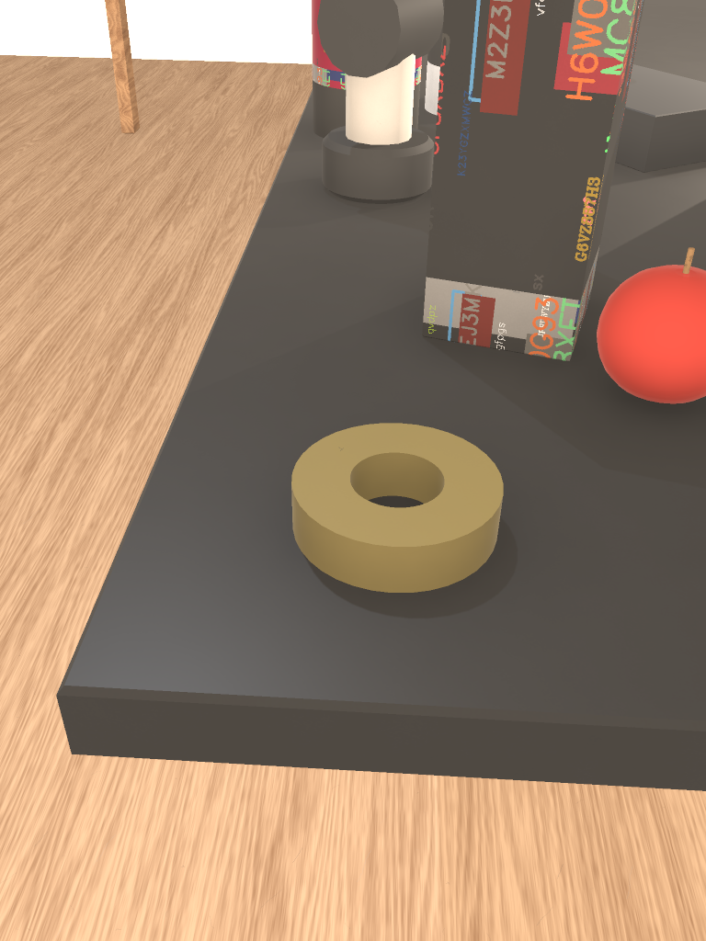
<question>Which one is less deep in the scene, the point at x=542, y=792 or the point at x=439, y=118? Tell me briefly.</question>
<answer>The point at x=439, y=118 is in front.</answer>
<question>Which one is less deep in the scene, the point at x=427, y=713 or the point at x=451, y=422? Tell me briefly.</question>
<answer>The point at x=427, y=713 is in front.</answer>
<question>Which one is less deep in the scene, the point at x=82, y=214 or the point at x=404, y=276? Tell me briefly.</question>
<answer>The point at x=404, y=276 is in front.</answer>
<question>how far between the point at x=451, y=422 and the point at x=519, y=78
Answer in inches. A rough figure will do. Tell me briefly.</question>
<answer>Somewhere around 5in.</answer>
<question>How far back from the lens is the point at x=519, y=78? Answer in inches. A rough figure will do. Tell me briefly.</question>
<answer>The camera is 14in from the point at x=519, y=78.</answer>
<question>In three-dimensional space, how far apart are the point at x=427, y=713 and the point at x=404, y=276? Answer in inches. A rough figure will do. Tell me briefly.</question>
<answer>Approximately 12in.</answer>
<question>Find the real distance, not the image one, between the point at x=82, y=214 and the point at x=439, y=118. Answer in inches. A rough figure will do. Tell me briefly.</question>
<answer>~102in</answer>
